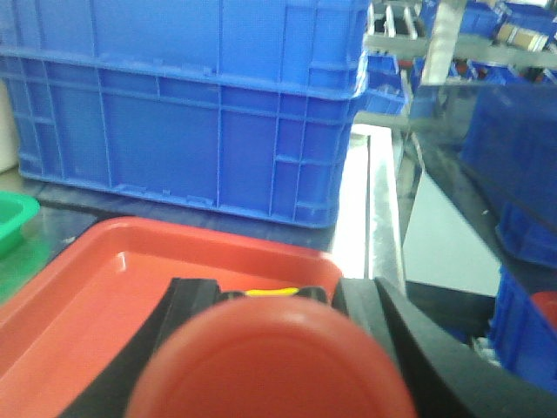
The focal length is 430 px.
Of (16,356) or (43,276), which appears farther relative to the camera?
(43,276)

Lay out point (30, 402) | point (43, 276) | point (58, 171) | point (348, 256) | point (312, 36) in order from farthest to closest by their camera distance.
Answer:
point (58, 171) > point (348, 256) > point (312, 36) > point (43, 276) > point (30, 402)

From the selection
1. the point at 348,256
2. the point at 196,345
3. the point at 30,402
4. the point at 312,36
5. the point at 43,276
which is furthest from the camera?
the point at 348,256

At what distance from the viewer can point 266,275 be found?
1.380ft

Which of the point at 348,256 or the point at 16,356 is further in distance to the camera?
the point at 348,256

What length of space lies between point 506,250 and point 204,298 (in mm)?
564

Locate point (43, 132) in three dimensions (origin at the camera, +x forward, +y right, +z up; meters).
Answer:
(0.529, -0.285, 0.078)

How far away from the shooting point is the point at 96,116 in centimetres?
50.4

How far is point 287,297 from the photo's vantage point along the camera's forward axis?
0.077 meters

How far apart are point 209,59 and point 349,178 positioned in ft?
0.938

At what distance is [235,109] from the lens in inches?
18.12

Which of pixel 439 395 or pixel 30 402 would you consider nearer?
pixel 439 395

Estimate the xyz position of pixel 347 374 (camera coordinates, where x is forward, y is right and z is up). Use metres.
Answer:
(0.067, 0.011, -0.028)

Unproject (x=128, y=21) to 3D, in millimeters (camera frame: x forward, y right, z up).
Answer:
(447, -154, 181)

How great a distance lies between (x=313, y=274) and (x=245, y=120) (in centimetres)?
18.1

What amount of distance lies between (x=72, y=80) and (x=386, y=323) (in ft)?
1.611

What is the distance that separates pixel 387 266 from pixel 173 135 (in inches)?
10.88

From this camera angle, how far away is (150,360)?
0.232 feet

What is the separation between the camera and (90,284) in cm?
39.9

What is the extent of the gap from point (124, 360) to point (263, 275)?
343mm

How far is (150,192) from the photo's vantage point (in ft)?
1.770

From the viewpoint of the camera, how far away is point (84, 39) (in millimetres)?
466

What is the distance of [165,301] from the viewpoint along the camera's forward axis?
0.345 feet
